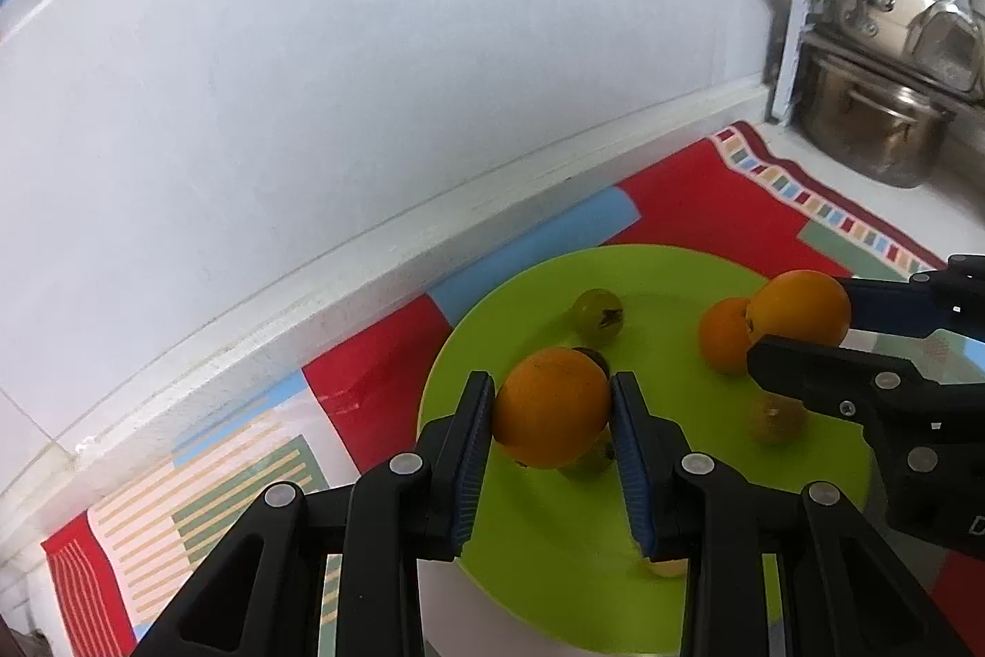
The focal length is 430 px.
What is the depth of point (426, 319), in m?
0.232
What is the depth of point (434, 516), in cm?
6.9
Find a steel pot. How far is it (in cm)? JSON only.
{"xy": [883, 129], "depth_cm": 32.7}
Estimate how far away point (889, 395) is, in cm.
7.4
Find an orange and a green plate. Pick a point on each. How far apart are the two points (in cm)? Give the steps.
Orange: at (553, 400), depth ≈ 10.5 cm
Green plate: at (553, 552), depth ≈ 14.7 cm
Offset across the image ≈ 8.0 cm
Depth offset = 14.7 - 10.5 = 4.2 cm
Distance = sqrt(offset across the image^2 + depth offset^2) = sqrt(8.0^2 + 4.2^2) = 9.0 cm
